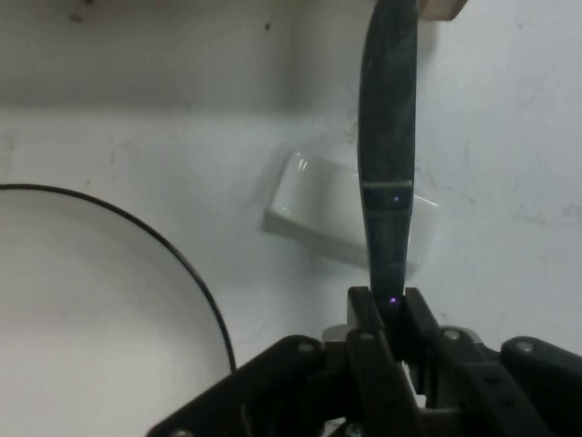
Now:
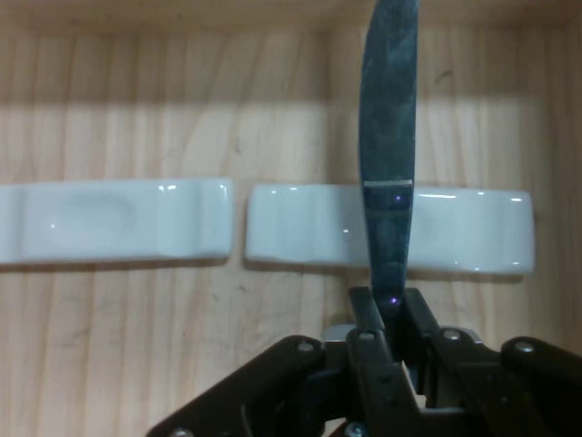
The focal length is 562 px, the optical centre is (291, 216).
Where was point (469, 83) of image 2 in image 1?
out of view
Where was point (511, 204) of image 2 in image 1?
out of view
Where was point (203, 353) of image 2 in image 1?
out of view
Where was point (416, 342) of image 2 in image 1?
on the gripper
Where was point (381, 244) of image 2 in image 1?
moved
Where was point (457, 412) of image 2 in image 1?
on the gripper
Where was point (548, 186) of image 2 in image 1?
out of view
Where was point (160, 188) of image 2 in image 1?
out of view
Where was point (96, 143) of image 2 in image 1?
out of view
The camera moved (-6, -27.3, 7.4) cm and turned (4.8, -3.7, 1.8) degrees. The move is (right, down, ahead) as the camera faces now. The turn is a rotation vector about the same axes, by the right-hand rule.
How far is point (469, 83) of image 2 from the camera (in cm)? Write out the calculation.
Same point in image 1: out of view, so can't triangulate
Estimated depth ≈ 24.6 cm
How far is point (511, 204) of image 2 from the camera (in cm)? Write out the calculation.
Same point in image 1: out of view, so can't triangulate
Estimated depth ≈ 22.6 cm
